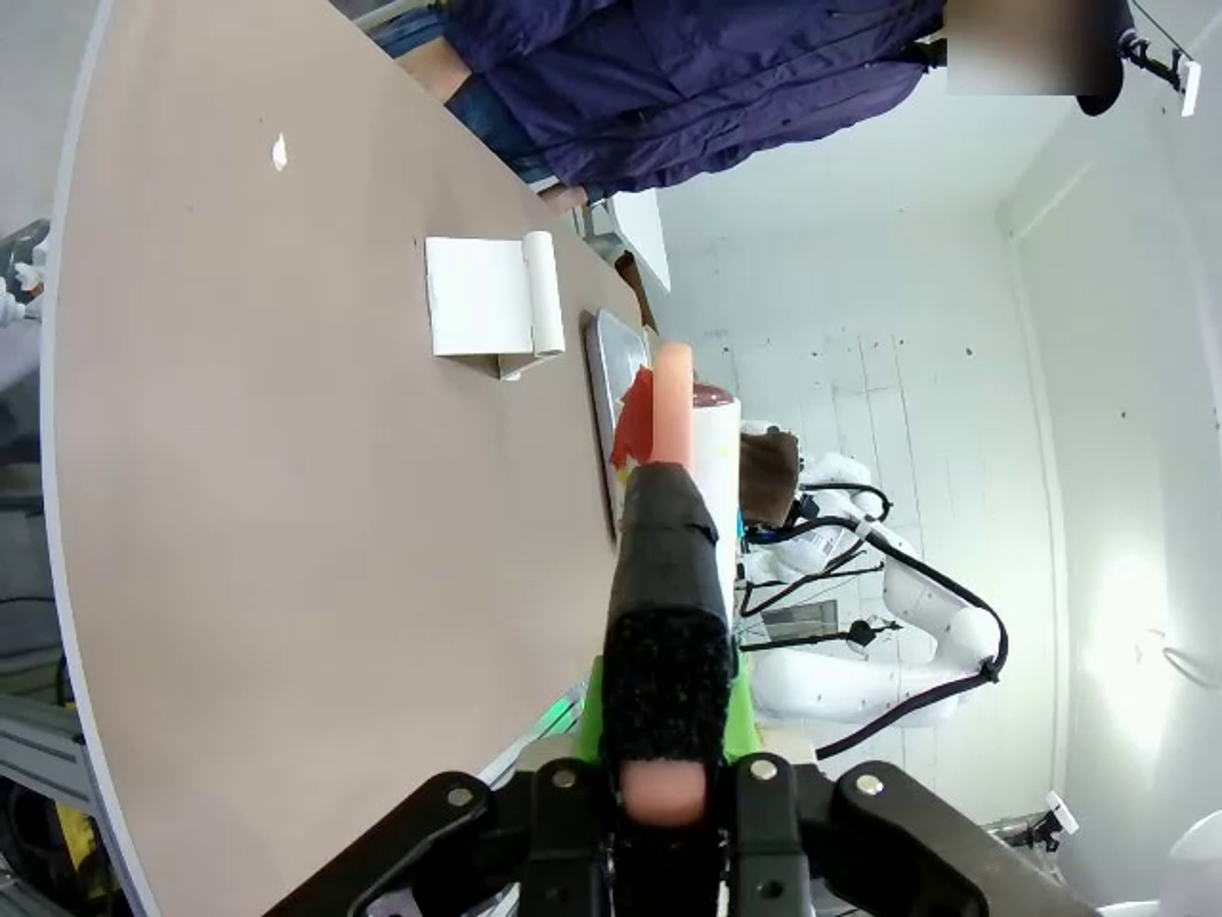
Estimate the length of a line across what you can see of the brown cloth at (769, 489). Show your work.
Actual size ~ 15.6 cm
Edge pixels: (769, 432), (769, 524)
Apparent size = 524 - 432 = 92 px
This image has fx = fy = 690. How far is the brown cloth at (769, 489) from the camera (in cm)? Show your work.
Distance = focal length * actual size / apparent size = 690 * 15.6 / 92 = 117.0 cm
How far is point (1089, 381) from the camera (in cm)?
283.2
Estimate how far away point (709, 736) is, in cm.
10.1
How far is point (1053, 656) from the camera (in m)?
3.450
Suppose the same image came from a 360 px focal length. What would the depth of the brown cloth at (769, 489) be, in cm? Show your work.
Distance = focal length * actual size / apparent size = 360 * 15.6 / 92 = 61.0 cm
